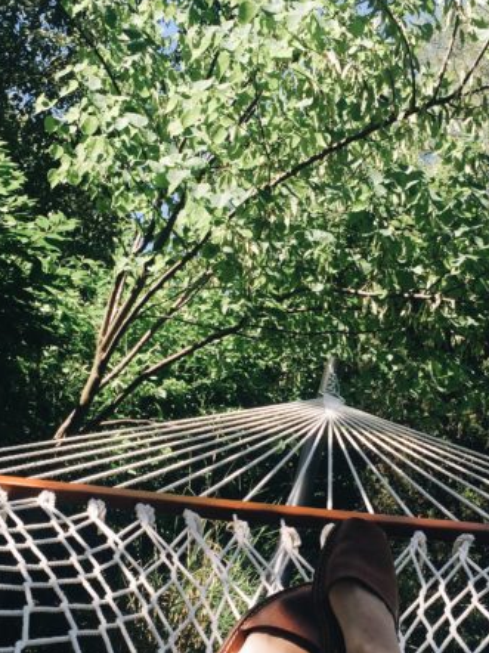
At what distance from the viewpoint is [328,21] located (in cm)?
271

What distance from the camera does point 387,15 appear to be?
2.71 m

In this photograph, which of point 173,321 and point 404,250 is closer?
point 404,250

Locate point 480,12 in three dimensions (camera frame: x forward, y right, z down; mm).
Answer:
(2950, 690, -916)

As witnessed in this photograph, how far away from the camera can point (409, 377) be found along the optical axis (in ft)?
12.3

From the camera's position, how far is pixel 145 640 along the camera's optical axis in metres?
3.60

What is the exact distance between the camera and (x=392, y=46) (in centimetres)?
288

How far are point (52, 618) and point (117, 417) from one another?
782 mm

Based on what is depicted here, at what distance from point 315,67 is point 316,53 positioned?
7 centimetres

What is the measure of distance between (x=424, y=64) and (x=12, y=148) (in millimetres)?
6956

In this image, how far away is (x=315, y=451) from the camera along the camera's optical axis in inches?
93.5

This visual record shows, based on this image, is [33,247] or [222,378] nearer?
[33,247]

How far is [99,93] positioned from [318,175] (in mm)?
708

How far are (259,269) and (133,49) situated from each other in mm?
770

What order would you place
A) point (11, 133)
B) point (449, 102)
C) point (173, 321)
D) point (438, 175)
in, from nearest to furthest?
point (449, 102), point (438, 175), point (173, 321), point (11, 133)

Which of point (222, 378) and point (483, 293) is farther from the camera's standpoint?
point (222, 378)

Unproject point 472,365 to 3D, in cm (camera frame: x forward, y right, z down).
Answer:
(437, 99, 17)

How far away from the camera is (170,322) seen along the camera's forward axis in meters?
4.26

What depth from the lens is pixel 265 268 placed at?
3356mm

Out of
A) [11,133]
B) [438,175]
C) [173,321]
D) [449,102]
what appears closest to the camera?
[449,102]

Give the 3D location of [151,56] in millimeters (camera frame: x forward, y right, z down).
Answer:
(3059, -274, -799)

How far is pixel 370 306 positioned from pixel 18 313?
1168 mm

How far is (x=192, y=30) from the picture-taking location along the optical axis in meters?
2.97
